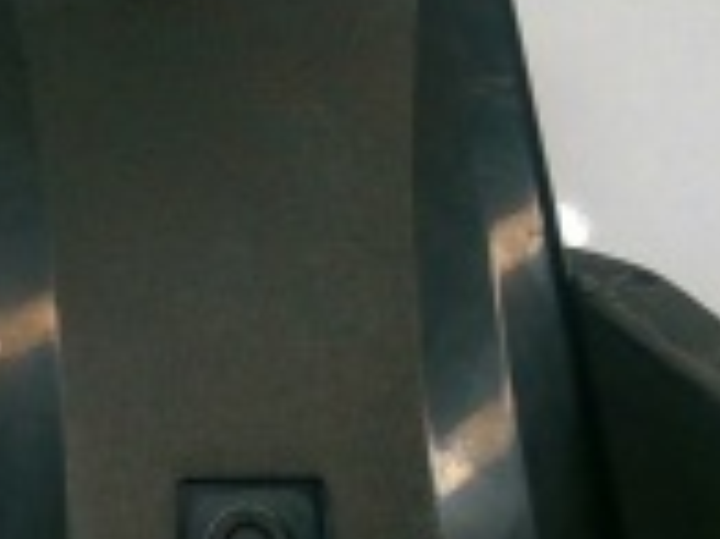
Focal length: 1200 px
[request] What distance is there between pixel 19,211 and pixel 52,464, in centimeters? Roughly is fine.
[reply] 2 cm
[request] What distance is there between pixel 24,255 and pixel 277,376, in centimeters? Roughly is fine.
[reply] 2 cm
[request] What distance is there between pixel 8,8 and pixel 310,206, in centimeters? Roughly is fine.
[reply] 3 cm
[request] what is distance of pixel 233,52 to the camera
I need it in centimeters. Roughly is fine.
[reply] 9 cm
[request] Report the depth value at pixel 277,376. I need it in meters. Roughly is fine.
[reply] 0.08 m
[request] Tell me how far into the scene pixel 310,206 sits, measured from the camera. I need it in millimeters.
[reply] 89 mm
